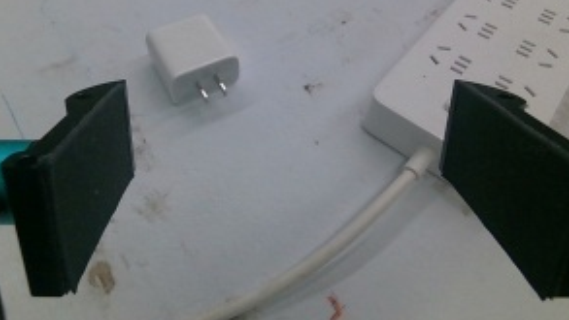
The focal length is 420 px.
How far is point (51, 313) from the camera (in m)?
0.20
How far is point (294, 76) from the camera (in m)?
0.29
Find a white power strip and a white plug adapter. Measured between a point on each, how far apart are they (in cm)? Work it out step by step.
White power strip: at (509, 37), depth ~ 27.5 cm
White plug adapter: at (195, 57), depth ~ 26.6 cm
Gap in the image plane ~ 20.5 cm
Depth gap = 27.5 - 26.6 = 0.9 cm
Distance = sqrt(gap in the image plane**2 + depth gap**2) = sqrt(20.5**2 + 0.9**2) = 20.5 cm
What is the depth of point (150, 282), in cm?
20.5
